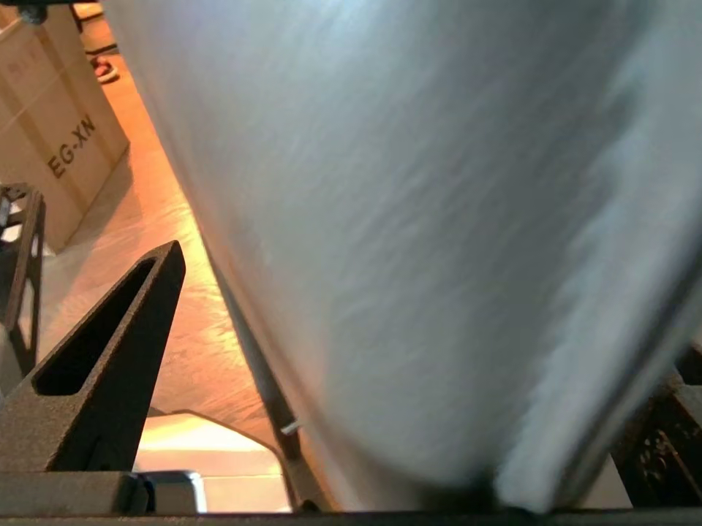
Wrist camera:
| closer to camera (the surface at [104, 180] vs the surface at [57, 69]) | the surface at [57, 69] |
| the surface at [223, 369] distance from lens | 901mm |
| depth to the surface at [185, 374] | 911mm |
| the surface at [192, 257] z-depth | 1140mm |
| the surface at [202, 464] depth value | 518mm |
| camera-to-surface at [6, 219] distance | 466mm |
